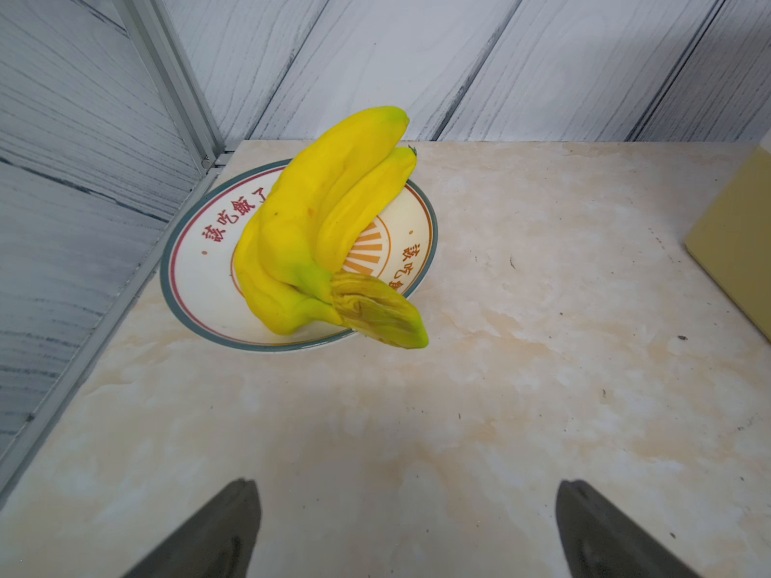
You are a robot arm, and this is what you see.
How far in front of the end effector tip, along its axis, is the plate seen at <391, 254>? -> Along the gripper's pointing direction, the plate seen at <391, 254> lies ahead of the fingertips by 17.5 centimetres.
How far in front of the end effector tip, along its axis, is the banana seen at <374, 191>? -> Along the gripper's pointing direction, the banana seen at <374, 191> lies ahead of the fingertips by 19.3 centimetres.
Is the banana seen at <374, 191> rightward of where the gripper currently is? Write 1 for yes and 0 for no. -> 0
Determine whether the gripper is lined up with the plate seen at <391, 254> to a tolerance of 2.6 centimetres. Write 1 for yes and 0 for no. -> 1
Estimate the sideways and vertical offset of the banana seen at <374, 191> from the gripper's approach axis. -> The alignment correction needed for the banana seen at <374, 191> in the end effector's frame is 1.7 centimetres to the left and 5.0 centimetres up.
